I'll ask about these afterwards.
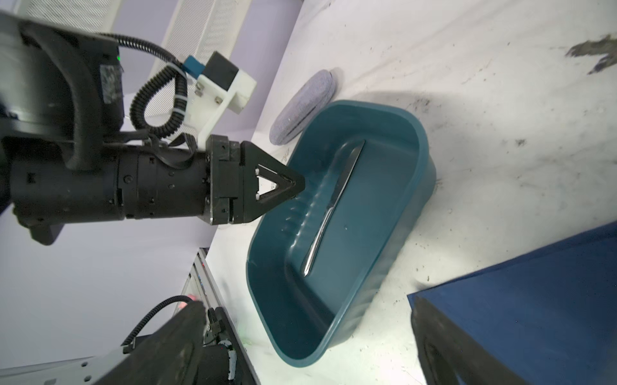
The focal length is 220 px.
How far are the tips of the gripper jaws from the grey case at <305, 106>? about 12.5 inches
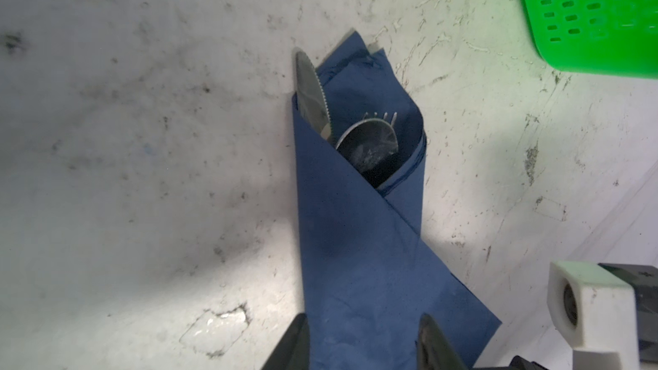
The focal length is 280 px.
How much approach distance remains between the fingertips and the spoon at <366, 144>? about 2.5 inches
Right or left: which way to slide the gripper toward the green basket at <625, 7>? right
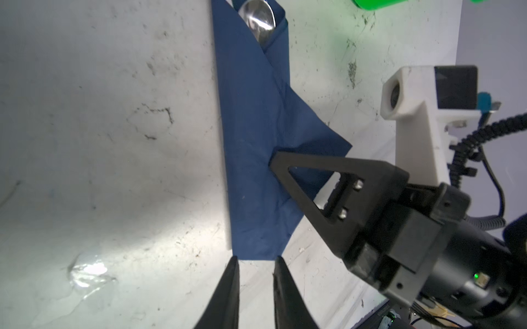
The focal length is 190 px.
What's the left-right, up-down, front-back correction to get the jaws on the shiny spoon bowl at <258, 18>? 0.1 inches to the right, 4.6 inches up, 4.6 inches forward
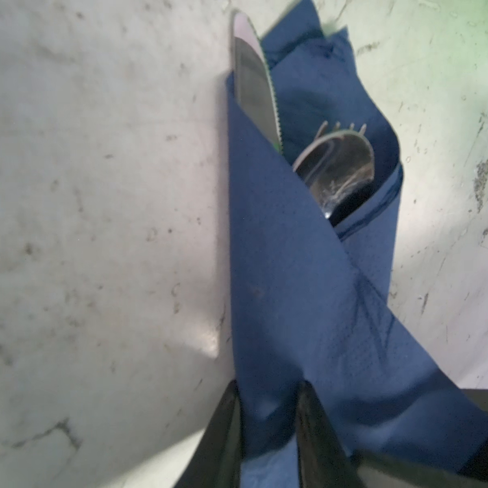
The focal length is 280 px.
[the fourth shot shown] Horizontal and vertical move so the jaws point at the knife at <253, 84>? 0.2 inches to the left, 3.5 inches up
